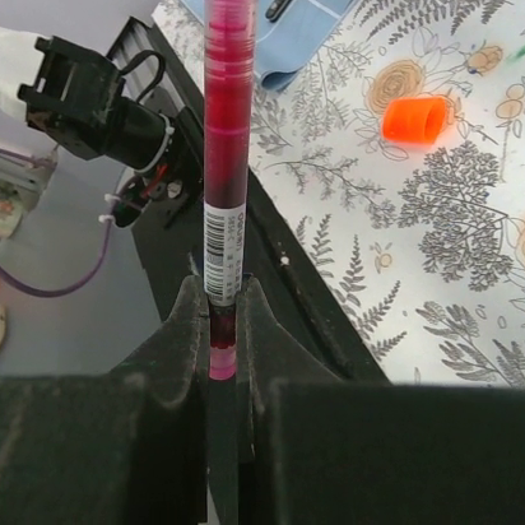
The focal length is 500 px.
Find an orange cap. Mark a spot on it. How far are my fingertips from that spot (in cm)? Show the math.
Where the fingertips would meet: pixel (226, 289), depth ≈ 14.9 cm
Orange cap: pixel (413, 120), depth ≈ 28.5 cm
Ahead = object depth - fingertip depth = 28.5 - 14.9 = 13.6 cm
Right of the fingertips ≈ 10.6 cm
Down from the fingertips ≈ -7.9 cm
Total distance = √(ahead² + right² + down²) = √(13.6² + 10.6² + (-7.9)²) = 19.0 cm
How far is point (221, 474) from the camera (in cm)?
31.9
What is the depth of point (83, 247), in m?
0.60
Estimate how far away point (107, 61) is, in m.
0.44
